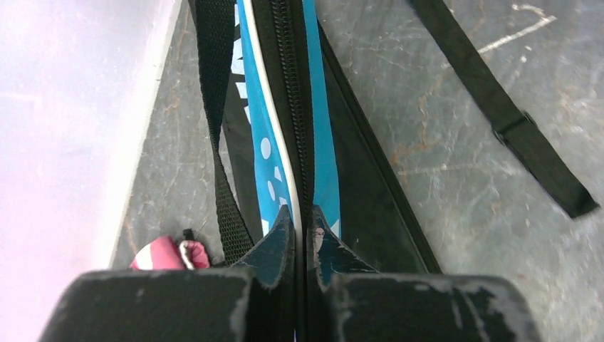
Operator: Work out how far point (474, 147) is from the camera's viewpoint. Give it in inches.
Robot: 9.1 inches.
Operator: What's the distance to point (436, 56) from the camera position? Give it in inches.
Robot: 9.1 inches.
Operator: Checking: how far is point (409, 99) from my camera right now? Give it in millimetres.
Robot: 247 millimetres.
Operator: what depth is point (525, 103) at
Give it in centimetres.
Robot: 21.0 centimetres.
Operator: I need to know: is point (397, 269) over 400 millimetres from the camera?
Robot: No.
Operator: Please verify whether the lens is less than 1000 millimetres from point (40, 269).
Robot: Yes.
